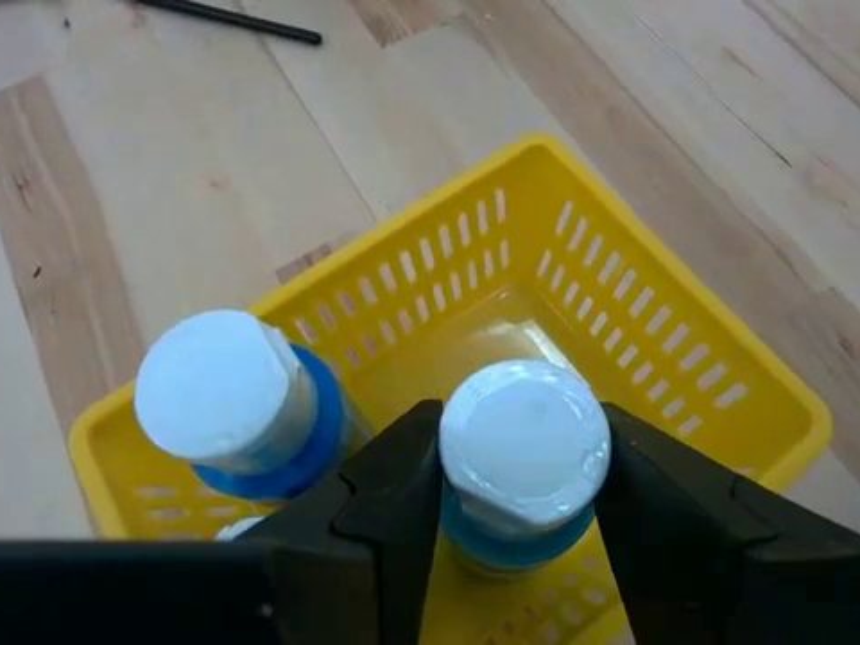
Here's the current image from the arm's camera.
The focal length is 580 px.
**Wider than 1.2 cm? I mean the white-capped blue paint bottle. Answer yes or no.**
yes

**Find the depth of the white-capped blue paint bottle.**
~8.6 cm

